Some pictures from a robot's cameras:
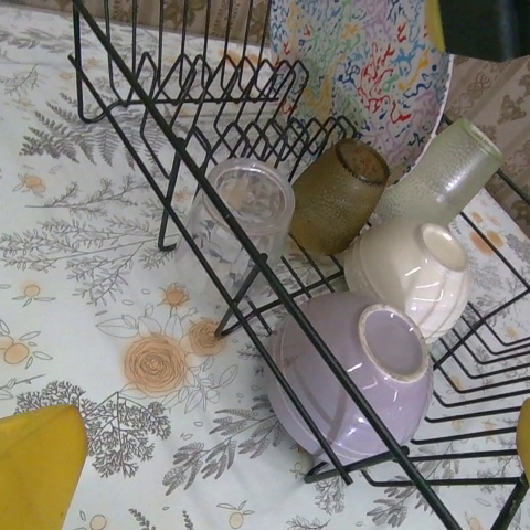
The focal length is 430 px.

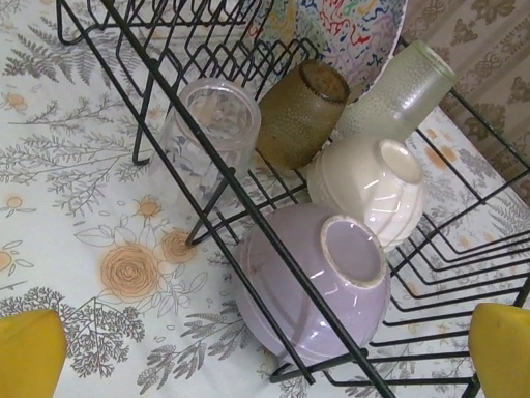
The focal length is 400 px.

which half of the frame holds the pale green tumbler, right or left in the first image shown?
right
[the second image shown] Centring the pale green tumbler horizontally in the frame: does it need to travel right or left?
left
